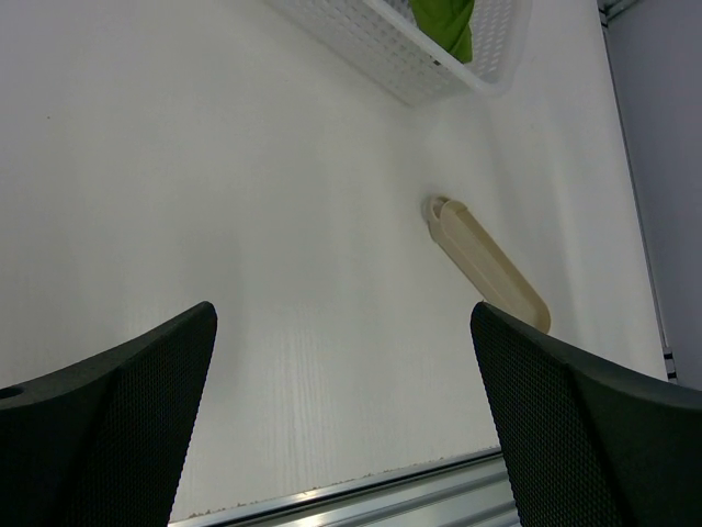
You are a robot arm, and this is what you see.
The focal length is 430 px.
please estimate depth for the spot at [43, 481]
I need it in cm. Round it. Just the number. 7
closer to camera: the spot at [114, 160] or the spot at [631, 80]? spot at [114, 160]
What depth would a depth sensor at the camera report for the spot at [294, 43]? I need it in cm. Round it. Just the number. 41
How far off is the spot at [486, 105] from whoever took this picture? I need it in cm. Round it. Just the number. 54
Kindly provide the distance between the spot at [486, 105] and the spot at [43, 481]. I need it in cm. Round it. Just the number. 57
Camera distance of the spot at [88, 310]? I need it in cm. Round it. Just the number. 28
